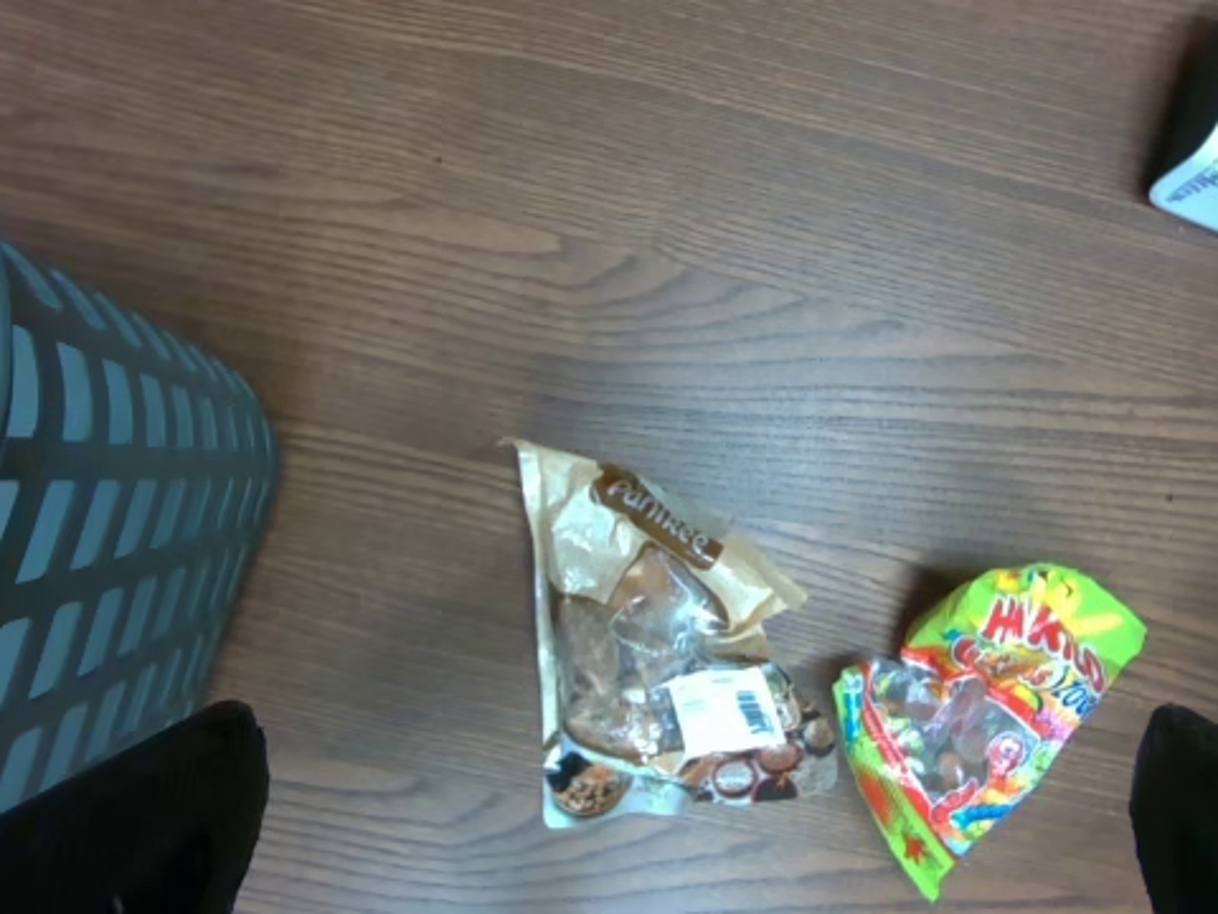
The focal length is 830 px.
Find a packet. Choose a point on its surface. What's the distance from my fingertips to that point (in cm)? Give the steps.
Where the fingertips would meet: at (681, 751), depth: about 9.5 cm
Packet: at (957, 719), depth: about 40.1 cm
Ahead = object depth - fingertip depth = 40.1 - 9.5 = 30.6 cm
Right of the fingertips: about 13.2 cm
Down from the fingertips: about 9.3 cm
Straight-line distance = sqrt(ahead^2 + right^2 + down^2) = sqrt(30.6^2 + 13.2^2 + 9.3^2) = 34.6 cm
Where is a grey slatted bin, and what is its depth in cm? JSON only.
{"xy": [72, 440], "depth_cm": 21.0}
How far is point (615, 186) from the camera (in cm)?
42.9
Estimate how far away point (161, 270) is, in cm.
40.8
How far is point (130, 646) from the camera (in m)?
0.283
